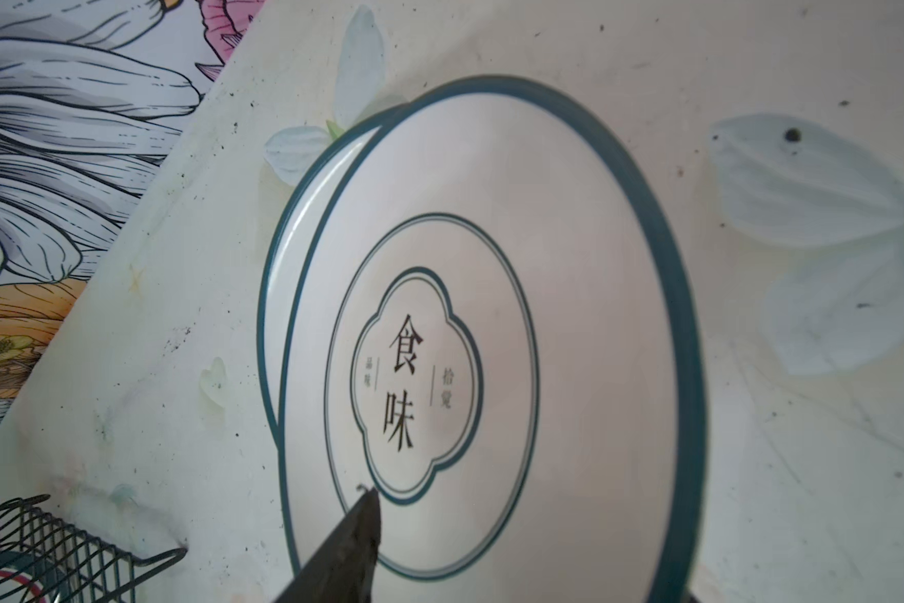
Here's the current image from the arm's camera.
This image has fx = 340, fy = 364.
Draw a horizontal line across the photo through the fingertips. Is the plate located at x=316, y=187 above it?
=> yes
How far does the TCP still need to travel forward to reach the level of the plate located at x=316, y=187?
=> 14.4 centimetres
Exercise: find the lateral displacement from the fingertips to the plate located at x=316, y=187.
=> left 9.2 centimetres
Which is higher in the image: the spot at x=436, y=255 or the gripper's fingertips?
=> the spot at x=436, y=255
